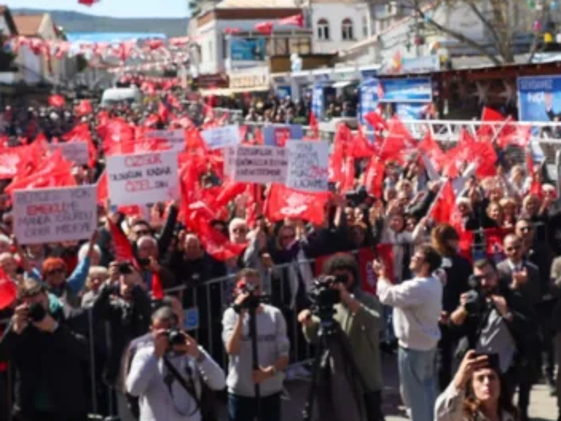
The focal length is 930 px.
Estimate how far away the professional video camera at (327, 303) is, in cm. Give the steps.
Edges: (325, 277), (327, 324)
True size: about 31.0 cm
Size in the image = sqrt((327 - 325)^2 + (324 - 277)^2) = 47 px
Depth = focal length * true size / size in the image = 930 * 31.0 / 47 = 613.4 cm
